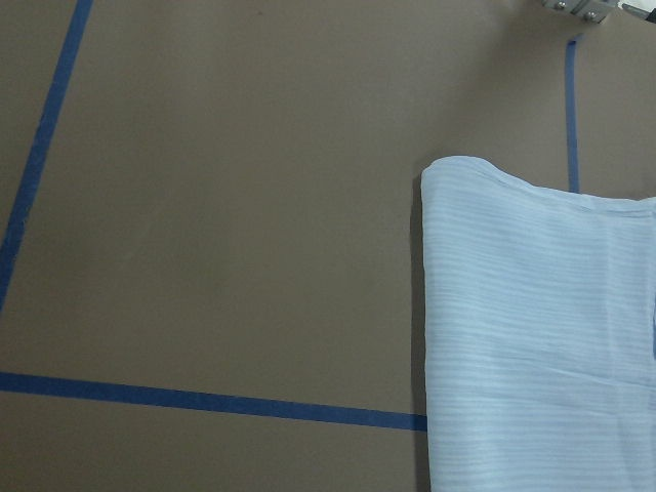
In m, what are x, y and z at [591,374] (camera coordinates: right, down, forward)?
(0.195, 0.093, 0.352)

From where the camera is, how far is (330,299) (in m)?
0.319

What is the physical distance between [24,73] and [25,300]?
5.88 inches

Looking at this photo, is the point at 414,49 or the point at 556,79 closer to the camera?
the point at 414,49

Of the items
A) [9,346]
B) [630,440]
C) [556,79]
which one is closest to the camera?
[9,346]

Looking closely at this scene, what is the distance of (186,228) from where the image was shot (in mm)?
307

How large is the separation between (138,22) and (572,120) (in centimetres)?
35.8

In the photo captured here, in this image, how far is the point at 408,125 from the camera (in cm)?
37.0

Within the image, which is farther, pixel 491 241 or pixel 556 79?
pixel 556 79

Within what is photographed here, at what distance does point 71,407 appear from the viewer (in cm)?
26.5

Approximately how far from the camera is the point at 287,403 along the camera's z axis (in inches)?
11.61

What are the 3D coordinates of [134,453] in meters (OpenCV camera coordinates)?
(-0.109, 0.115, 0.267)

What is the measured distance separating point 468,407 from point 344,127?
0.709ft

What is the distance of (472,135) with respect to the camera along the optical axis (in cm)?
38.3

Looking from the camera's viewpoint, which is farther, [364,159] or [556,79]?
[556,79]

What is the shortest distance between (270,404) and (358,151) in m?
0.188

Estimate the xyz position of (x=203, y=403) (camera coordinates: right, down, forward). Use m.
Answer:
(-0.074, 0.092, 0.283)

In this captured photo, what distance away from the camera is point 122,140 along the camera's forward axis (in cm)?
31.2

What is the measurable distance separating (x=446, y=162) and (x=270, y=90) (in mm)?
143

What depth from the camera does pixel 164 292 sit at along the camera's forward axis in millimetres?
293

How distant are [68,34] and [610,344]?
452mm

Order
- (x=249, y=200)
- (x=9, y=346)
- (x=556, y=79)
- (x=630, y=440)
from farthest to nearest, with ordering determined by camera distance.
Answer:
(x=556, y=79), (x=630, y=440), (x=249, y=200), (x=9, y=346)

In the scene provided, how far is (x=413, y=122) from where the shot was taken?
0.372m
